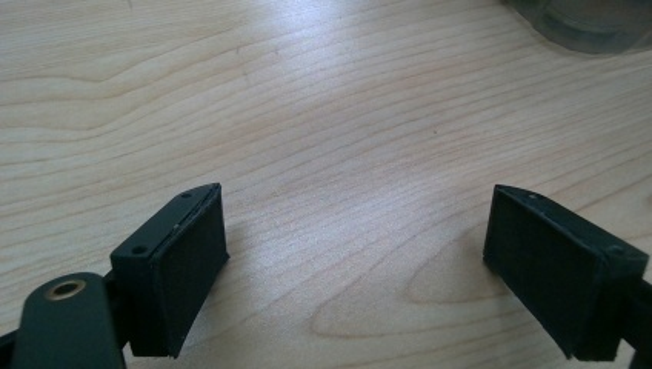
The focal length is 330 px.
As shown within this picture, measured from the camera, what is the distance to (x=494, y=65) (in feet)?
0.463

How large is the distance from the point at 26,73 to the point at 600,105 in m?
0.235

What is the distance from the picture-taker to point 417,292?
9.7cm

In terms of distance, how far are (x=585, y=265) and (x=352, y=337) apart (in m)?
0.057

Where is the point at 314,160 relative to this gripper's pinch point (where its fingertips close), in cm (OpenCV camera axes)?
(-1.4, -1.6, 0.5)

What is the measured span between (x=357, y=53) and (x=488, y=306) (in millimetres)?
110

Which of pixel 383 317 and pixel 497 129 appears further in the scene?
pixel 497 129

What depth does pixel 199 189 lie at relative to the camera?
0.086m

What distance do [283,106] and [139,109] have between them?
0.185 feet

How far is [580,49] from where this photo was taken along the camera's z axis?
0.145m

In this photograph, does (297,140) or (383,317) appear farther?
(297,140)

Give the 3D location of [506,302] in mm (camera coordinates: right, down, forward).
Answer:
(52, 34, 95)

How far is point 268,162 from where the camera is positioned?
118 mm

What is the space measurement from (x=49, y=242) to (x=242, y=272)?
6.2cm

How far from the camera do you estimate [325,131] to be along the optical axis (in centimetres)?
12.5

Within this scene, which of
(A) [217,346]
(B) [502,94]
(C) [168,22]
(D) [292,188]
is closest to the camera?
(A) [217,346]

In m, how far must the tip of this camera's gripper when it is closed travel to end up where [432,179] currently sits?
0.029

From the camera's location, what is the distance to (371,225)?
0.351ft

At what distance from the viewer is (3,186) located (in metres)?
0.113

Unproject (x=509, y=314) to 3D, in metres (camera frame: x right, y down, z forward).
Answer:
(0.052, 0.037, 0.094)

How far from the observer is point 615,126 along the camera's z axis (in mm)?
126

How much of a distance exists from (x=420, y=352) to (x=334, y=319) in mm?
25

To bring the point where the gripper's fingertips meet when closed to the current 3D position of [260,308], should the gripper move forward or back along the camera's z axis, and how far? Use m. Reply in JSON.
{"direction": "back", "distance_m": 0.019}

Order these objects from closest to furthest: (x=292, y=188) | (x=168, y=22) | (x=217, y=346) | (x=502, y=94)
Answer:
(x=217, y=346) < (x=292, y=188) < (x=502, y=94) < (x=168, y=22)

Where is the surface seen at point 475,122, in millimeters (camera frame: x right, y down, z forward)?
(57, -24, 127)

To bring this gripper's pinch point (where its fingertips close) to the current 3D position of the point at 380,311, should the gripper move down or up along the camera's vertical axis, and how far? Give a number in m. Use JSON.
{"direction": "down", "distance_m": 0.028}

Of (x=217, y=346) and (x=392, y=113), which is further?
(x=392, y=113)
